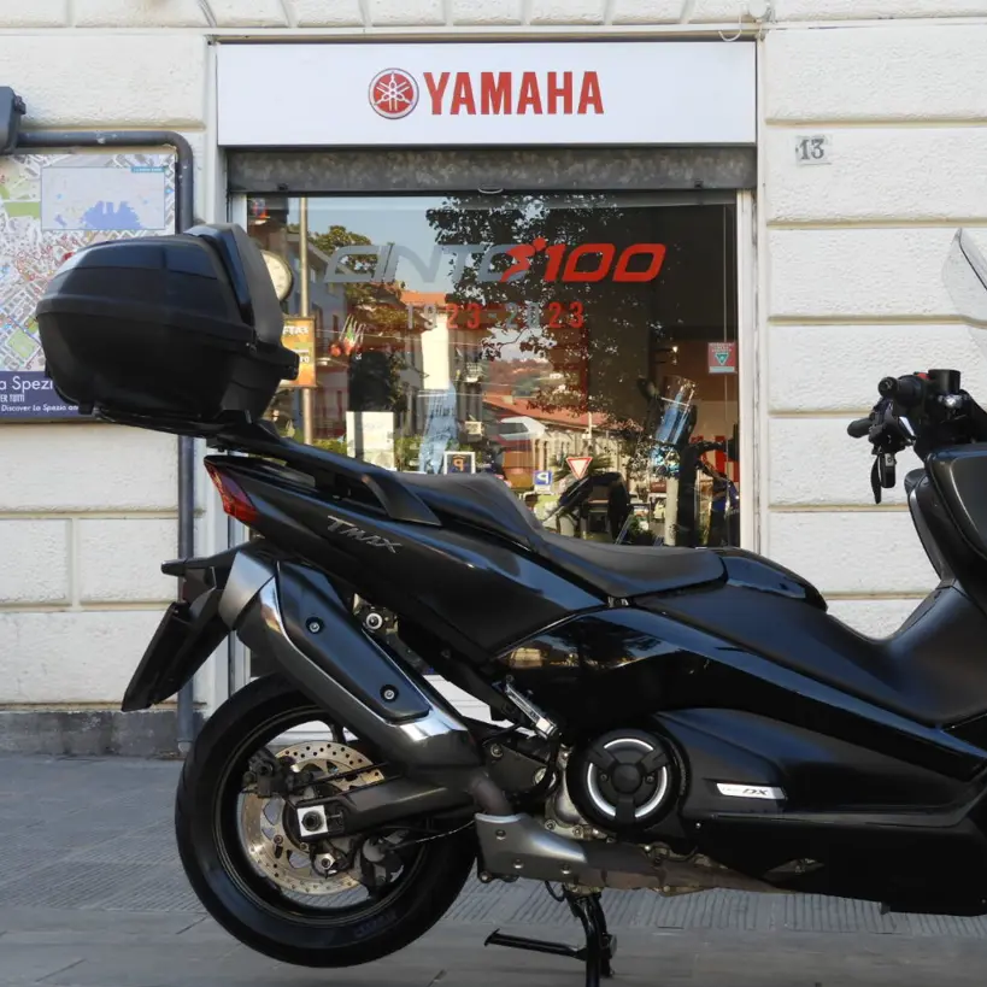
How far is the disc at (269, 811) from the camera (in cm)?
422.0
